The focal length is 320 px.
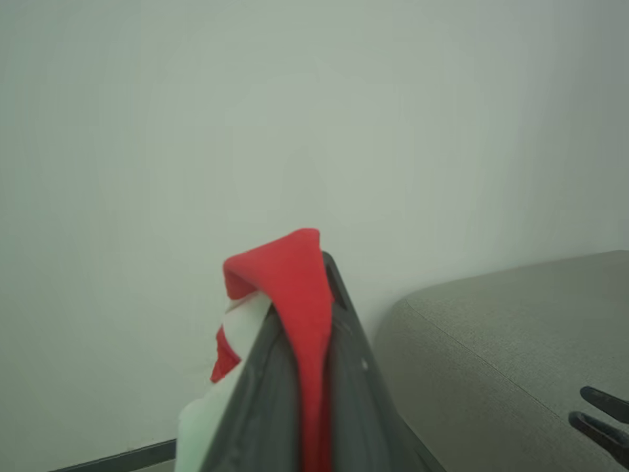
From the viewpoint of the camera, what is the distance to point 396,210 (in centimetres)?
67.1

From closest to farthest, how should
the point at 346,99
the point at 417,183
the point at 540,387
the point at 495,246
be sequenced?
the point at 540,387 < the point at 346,99 < the point at 417,183 < the point at 495,246

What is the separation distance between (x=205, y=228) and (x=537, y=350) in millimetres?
572

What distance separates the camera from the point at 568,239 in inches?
38.10

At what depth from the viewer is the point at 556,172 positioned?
0.832m

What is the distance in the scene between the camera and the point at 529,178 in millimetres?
797

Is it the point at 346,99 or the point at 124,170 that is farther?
the point at 346,99

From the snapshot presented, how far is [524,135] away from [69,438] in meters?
1.140

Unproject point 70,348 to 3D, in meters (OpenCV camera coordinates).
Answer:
(-0.402, 0.185, 0.497)

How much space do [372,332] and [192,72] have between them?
63.6 cm

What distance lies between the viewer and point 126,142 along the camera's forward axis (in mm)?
446

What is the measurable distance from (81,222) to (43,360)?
0.246m

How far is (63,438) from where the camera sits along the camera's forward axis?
0.535 metres

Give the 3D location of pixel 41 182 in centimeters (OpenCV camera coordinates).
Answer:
(-37.4, -7.4, 42.0)

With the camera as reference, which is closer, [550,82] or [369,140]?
[369,140]

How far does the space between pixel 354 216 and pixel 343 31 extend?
31.4cm

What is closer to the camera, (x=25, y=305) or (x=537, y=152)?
(x=25, y=305)

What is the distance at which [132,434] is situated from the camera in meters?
0.590

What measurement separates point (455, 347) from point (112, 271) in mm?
583

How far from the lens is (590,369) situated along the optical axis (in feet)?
1.453

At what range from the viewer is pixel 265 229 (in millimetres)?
572

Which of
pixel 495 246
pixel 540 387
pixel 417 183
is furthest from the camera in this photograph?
pixel 495 246

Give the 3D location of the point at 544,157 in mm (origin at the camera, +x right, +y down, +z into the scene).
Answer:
(580, -198, 793)
